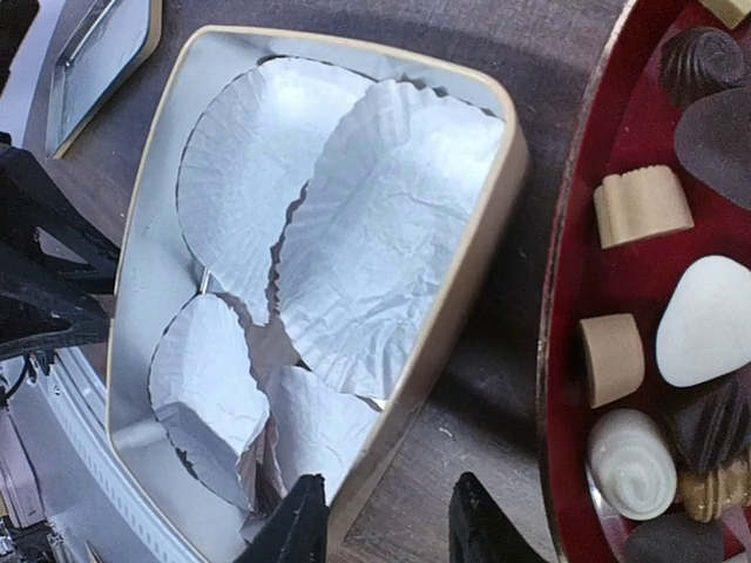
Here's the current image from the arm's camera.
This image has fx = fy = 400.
how far do the fingers have to go forward to get to the red plate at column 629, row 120
A rough figure will do. Answer: Approx. 0.04 m.
What's the horizontal offset of the red plate from the tool tip in this view? A rough figure will do. Answer: My estimate is 0.07 m right.
How should the TCP move vertically in its camera image, up or down, to point straight at the chocolate at column 712, row 134? Answer: It's up.
After a 0.034 m push forward along its pointing axis, is the end effector still shy of the chocolate at column 712, row 134? (yes/no) Answer: No
how much left or right till im lined up with the chocolate at column 712, row 134
A rough figure will do. Answer: Should be 0.08 m right.
